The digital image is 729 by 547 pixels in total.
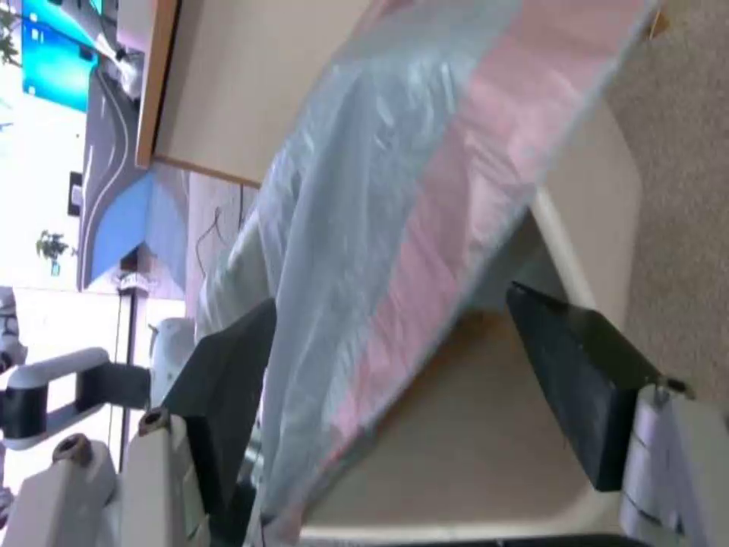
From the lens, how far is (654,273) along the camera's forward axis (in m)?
0.376

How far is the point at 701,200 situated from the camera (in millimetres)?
352

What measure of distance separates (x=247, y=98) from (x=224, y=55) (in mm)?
47

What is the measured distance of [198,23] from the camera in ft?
1.040

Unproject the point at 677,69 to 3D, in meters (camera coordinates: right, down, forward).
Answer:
(0.320, -0.157, 0.375)

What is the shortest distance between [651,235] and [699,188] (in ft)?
0.160

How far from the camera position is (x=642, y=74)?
400 mm

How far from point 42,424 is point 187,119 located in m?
1.885

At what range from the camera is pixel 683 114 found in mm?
369

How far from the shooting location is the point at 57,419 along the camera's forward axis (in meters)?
1.762

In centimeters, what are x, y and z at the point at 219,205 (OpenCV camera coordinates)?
(-69.0, -24.4, 174.5)

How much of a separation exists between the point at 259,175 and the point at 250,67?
14.6 centimetres

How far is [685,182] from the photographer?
1.191 feet

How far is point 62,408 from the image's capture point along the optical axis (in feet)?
5.940
